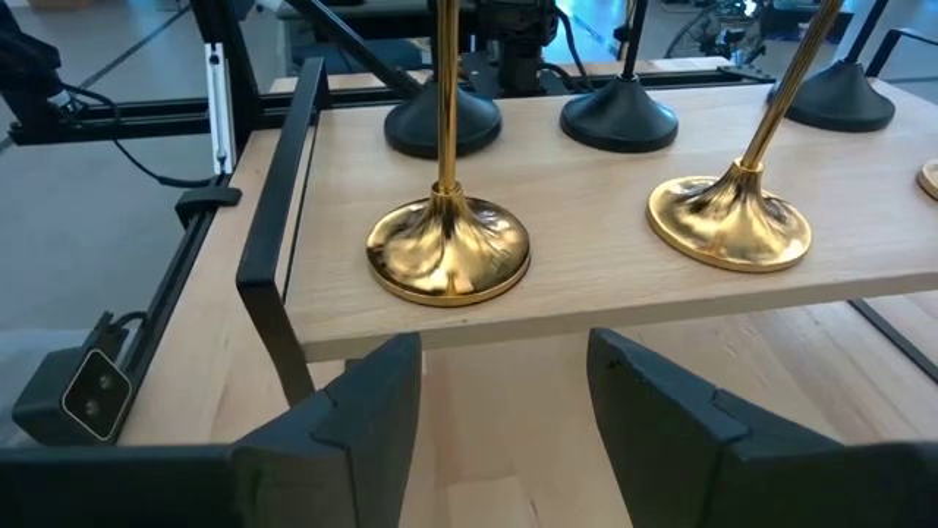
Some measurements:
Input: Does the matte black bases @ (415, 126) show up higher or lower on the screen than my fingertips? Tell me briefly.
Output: The matte black bases @ (415, 126) is higher in the photo.
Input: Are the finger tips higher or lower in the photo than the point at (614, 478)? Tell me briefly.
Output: In the photo, the finger tips appear higher than the point at (614, 478).
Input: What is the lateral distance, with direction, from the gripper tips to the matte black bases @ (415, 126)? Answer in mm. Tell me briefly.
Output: 39 mm to the left or so.
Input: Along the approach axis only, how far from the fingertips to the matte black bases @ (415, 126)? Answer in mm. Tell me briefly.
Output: Roughly 191 mm.
